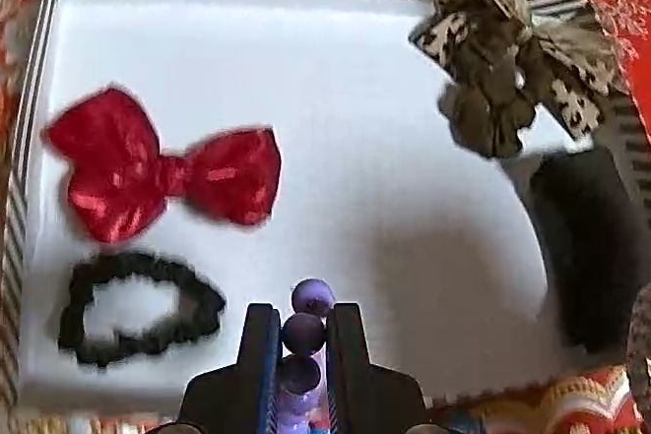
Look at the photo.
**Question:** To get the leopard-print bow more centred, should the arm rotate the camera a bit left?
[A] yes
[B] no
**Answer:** B

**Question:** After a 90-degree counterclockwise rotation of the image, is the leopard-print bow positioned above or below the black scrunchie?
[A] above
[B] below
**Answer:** A

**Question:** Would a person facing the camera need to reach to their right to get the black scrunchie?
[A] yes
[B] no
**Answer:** A

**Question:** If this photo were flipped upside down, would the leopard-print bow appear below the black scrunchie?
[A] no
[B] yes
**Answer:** B

